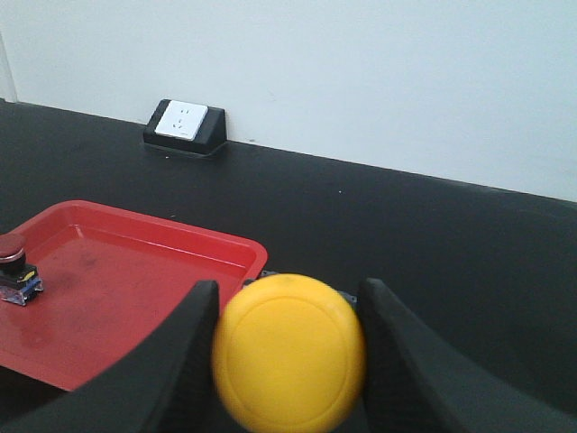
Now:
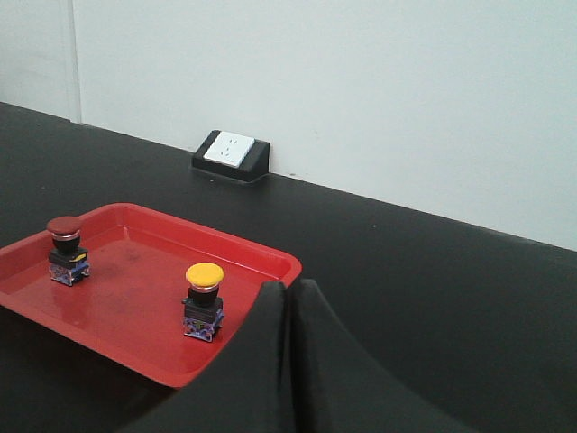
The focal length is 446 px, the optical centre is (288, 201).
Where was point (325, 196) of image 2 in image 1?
[287, 162]
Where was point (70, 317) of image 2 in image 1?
[28, 342]
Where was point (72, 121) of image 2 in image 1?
[7, 100]
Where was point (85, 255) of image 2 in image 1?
[34, 272]
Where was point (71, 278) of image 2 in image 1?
[23, 297]
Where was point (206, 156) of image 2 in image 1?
[157, 130]
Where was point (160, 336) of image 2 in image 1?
[125, 352]
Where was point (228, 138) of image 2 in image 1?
[179, 108]
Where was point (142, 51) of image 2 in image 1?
[72, 18]
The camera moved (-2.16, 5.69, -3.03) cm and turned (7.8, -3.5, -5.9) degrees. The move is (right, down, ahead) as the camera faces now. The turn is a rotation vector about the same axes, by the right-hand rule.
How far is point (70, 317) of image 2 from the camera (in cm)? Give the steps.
In image 1: (28, 342)
Lens distortion: small
With the camera's turn undone = (28, 342) rotated by (-7.8, 3.5, 5.9) degrees = (35, 379)
Shift in y = 379 - 317 = 62 px
Pixels from centre = 379 - 201 = 178 px
Depth = (focal length * move down - pixels from centre * move ahead) / shift = (446 * 5.69 - 178 * (-3.03)) / 62 = (2537.74 - (-539.34)) / 62 = 3077.08 / 62 = 49.6 cm
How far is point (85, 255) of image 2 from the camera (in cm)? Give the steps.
In image 1: (34, 272)
Lens distortion: small
With the camera's turn undone = (34, 272) rotated by (-7.8, 3.5, 5.9) degrees = (54, 307)
Shift in y = 307 - 255 = 52 px
Pixels from centre = 307 - 201 = 106 px
Depth = (focal length * move down - pixels from centre * move ahead) / shift = (446 * 5.69 - 106 * (-3.03)) / 52 = (2537.74 - (-321.18)) / 52 = 2858.92 / 52 = 55.0 cm
